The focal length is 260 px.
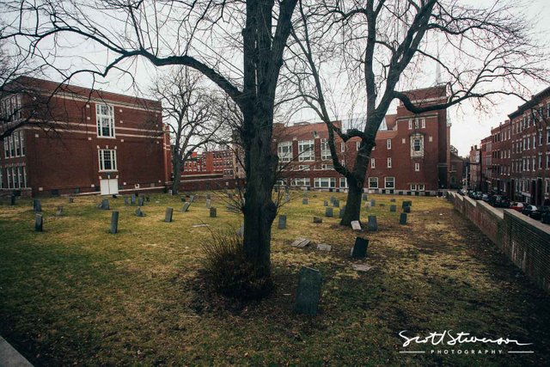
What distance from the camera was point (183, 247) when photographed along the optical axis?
908cm

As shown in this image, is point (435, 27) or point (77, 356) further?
point (435, 27)

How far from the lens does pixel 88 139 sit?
30641mm

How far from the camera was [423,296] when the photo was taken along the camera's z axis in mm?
5531

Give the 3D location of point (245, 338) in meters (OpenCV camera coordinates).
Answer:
(-0.45, 2.35, 4.01)

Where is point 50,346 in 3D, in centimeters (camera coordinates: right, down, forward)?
(-321, 233, 377)

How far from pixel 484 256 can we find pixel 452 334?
5813 millimetres

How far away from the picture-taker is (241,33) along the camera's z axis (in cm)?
547

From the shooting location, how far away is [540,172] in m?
33.4

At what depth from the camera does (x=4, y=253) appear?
7785 mm

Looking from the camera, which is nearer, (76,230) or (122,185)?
(76,230)

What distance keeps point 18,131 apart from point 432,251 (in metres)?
37.7

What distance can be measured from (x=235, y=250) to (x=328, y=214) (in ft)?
40.0

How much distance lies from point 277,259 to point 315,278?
324 centimetres

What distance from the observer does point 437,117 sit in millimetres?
39375

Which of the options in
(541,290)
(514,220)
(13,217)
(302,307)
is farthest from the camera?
(13,217)

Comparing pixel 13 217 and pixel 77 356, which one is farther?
pixel 13 217

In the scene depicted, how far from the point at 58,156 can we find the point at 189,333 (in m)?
33.3

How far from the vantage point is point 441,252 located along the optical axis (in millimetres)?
8992

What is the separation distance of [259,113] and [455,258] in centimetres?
771

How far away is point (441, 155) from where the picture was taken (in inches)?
1736

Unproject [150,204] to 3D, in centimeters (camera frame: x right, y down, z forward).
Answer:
(-1034, 172, 2197)

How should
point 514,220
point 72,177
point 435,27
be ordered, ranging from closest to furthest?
1. point 514,220
2. point 435,27
3. point 72,177
